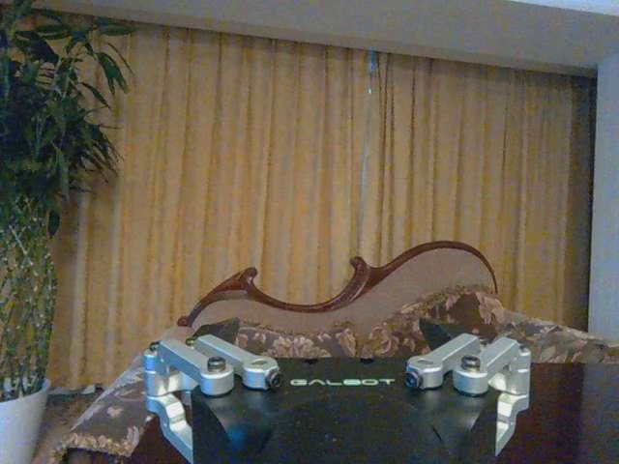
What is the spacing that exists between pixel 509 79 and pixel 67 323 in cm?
336.3

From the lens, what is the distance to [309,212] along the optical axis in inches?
98.03

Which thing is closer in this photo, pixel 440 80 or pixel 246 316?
pixel 246 316

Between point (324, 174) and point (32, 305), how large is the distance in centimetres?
172.6

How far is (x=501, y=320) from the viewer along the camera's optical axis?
1.784 metres

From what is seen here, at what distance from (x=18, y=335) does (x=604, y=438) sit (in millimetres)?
2135

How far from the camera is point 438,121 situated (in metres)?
2.640

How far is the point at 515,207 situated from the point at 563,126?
2.360 feet

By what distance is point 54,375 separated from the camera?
225.2 centimetres

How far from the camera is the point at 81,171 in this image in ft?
7.250

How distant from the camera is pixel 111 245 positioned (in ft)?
7.566

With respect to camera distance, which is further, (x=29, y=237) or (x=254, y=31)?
(x=254, y=31)

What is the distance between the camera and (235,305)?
187.3cm

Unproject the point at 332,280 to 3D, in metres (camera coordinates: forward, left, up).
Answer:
(2.493, -0.140, -0.287)

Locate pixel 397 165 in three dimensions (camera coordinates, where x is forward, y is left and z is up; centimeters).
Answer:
(258.9, -58.7, 48.6)

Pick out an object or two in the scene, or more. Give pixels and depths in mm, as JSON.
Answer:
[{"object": "curtain", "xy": [289, 174], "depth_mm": 2466}]

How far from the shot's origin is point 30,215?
64.78 inches

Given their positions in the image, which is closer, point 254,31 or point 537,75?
point 254,31
